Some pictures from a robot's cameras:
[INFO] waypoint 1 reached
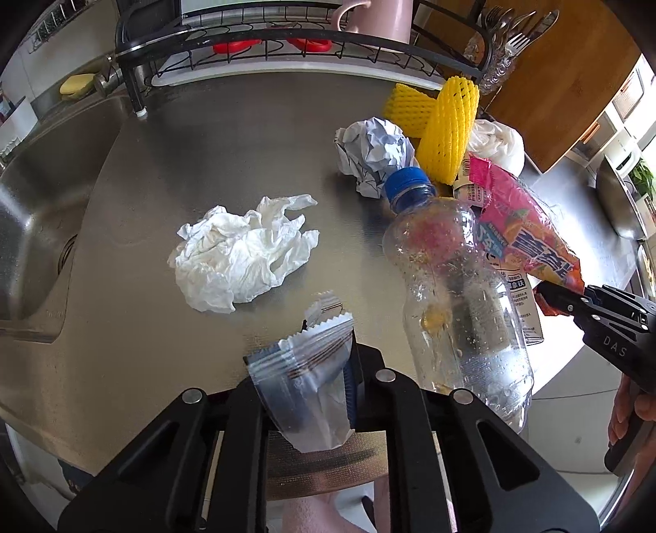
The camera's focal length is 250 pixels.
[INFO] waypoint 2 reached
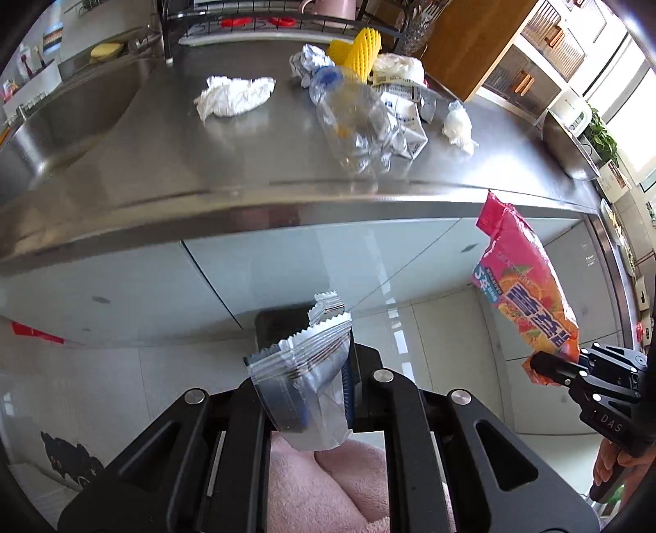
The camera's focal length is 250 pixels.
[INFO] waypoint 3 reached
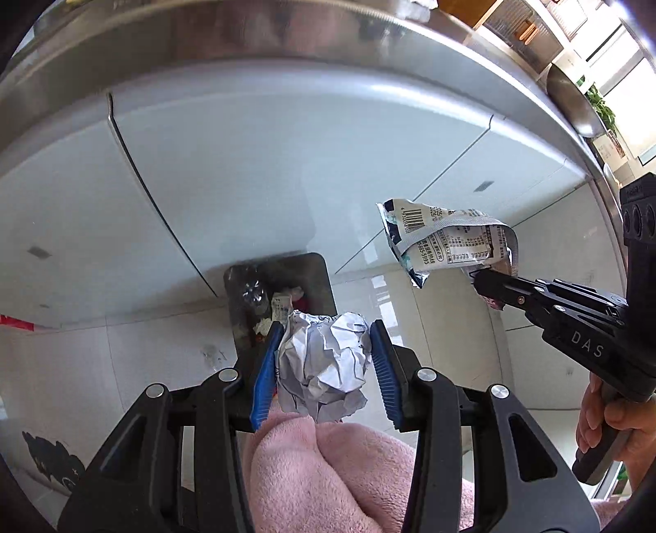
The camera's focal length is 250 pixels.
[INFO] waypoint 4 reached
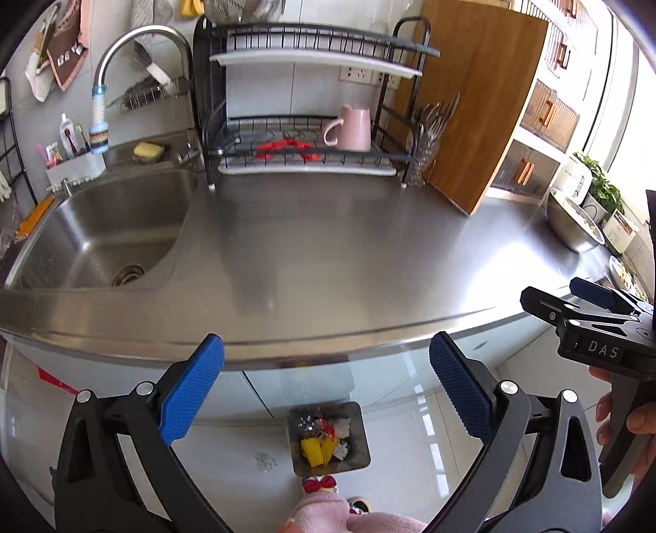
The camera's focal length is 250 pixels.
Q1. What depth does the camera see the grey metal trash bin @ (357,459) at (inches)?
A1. It's about 20.7 inches away.

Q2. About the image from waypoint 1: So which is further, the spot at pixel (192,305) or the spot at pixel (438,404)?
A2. That would be the spot at pixel (192,305).

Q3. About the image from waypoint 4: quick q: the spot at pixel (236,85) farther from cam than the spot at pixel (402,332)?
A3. Yes

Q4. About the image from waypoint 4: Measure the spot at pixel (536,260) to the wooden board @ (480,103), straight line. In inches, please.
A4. 14.3 inches or so.

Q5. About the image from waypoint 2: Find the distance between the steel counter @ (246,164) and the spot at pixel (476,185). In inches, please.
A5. Roughly 10.1 inches.

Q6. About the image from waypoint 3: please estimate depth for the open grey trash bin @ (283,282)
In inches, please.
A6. It's about 24.0 inches away.

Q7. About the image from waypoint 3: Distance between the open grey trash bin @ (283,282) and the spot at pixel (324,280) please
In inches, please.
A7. Approximately 6.5 inches.

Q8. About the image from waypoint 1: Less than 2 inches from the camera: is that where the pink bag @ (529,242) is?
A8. No

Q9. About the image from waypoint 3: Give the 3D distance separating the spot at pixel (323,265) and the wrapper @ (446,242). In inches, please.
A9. 13.9 inches

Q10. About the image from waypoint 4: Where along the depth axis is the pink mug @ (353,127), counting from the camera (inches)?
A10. Around 18.9 inches.

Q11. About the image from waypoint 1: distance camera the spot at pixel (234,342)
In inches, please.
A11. Maybe 4.9 inches.

